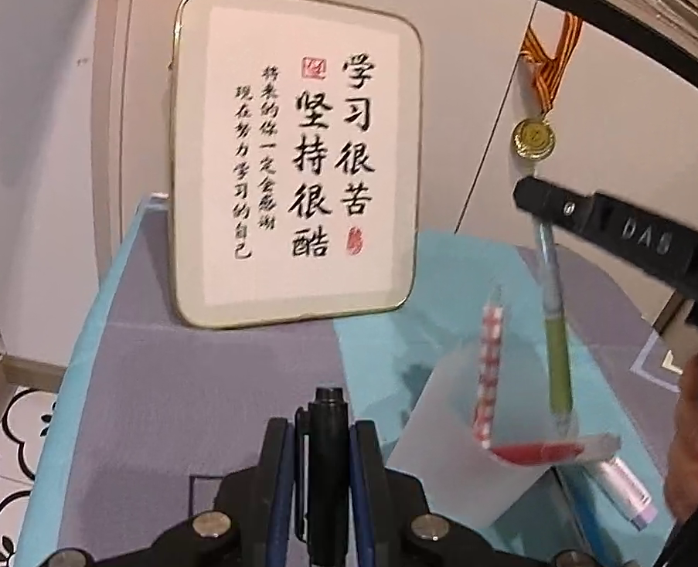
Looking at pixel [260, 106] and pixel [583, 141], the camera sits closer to pixel [260, 106].
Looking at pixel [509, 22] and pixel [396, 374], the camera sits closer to pixel [396, 374].
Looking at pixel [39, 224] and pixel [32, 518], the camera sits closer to pixel [32, 518].
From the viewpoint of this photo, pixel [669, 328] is 911 millimetres away.
